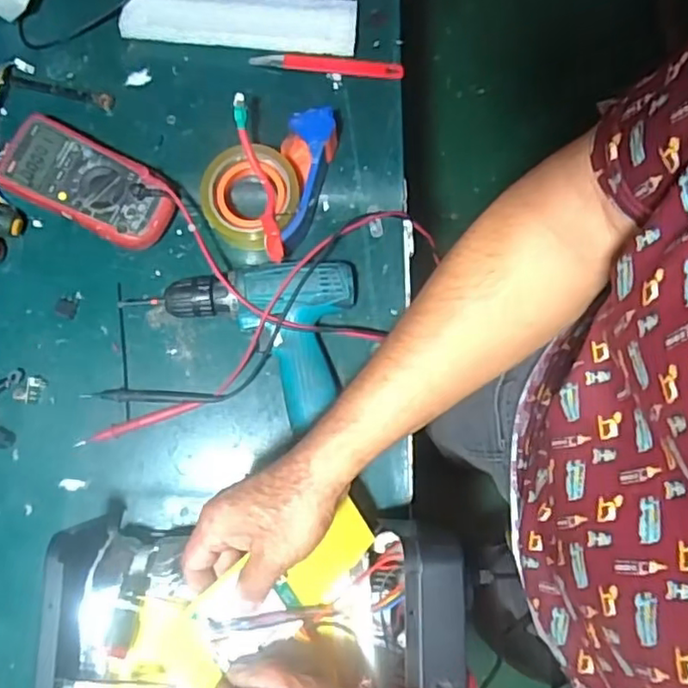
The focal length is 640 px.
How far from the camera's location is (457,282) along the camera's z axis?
0.40m

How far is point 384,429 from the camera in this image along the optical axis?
1.387ft

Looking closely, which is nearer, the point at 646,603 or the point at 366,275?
the point at 646,603

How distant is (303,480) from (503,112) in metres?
1.42

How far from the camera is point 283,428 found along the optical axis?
642mm

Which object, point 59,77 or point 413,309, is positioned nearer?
point 413,309

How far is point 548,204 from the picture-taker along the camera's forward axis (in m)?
0.37

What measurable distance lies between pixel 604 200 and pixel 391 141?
37.7 cm

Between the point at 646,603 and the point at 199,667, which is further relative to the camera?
the point at 199,667

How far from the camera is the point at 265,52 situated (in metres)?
0.68

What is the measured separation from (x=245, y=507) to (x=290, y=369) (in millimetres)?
199

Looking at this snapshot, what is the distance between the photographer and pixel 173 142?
67.2cm

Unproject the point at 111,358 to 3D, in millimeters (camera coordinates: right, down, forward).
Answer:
(-239, 14, 636)

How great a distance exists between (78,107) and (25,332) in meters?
0.25

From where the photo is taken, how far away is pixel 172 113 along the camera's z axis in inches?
26.43

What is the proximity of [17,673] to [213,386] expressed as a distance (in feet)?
1.06

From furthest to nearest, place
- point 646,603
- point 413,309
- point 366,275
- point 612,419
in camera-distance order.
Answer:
1. point 366,275
2. point 413,309
3. point 612,419
4. point 646,603

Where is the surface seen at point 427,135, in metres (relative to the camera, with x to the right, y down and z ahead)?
(0.194, -0.496, 1.506)

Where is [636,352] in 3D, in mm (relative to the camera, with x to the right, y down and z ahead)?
(125, 3, 284)

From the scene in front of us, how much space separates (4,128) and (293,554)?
54.5 centimetres

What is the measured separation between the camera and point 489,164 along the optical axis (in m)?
1.57

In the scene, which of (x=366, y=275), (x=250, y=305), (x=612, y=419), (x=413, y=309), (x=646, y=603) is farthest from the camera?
(x=366, y=275)

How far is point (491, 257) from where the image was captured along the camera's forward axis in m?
0.39
